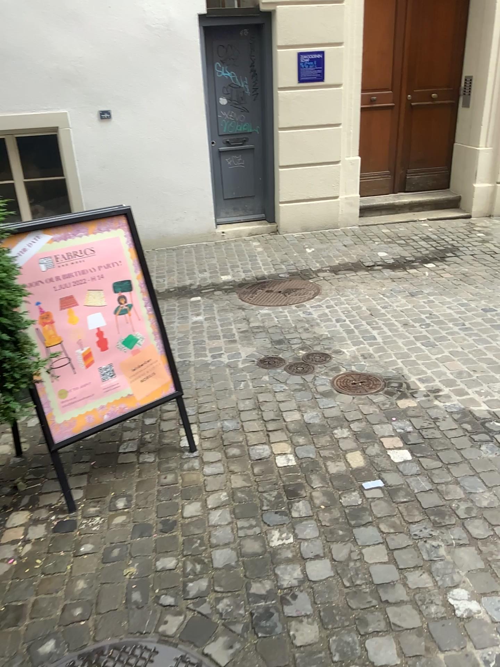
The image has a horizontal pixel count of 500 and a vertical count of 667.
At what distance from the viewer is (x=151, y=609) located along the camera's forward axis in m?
1.79

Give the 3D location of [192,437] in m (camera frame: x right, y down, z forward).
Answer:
(-0.27, 0.54, 2.71)

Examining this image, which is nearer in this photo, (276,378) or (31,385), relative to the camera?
(31,385)

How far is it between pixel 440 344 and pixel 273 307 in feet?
4.46

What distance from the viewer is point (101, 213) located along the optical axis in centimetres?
237

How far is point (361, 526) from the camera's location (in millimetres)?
2070

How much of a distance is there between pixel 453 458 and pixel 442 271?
282 cm

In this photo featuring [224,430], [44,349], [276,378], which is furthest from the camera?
[276,378]

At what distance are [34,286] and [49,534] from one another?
3.15 feet

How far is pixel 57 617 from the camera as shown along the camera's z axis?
1784 mm

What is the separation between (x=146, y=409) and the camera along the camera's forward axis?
8.04 ft

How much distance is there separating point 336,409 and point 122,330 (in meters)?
1.17

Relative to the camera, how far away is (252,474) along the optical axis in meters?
2.41

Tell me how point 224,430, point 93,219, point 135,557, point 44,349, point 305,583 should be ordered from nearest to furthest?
point 305,583 → point 135,557 → point 44,349 → point 93,219 → point 224,430

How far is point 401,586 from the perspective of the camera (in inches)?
71.1

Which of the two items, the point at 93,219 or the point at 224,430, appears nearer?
the point at 93,219

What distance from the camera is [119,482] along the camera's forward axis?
95.4 inches

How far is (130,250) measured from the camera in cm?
243

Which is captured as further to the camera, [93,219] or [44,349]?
[93,219]

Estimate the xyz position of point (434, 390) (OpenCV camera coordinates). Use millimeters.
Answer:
(993, 345, 2959)

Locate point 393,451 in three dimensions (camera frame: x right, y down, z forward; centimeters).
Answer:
(65, 56, 249)

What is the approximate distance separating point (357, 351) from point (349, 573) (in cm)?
179

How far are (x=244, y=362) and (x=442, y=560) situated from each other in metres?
1.80
